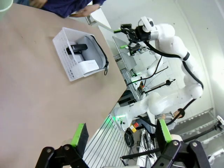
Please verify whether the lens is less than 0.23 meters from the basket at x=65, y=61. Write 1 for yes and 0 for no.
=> 0
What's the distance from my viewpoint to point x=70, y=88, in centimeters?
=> Somewhere near 46.7 centimeters.
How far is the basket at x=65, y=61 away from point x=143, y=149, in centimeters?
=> Roughly 99.1 centimeters in a straight line.
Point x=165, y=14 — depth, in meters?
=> Point x=165, y=14 sits about 2.700 meters away.
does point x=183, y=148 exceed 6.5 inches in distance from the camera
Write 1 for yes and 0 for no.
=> 0
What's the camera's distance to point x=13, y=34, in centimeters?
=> Point x=13, y=34 sits about 28.6 centimeters away.
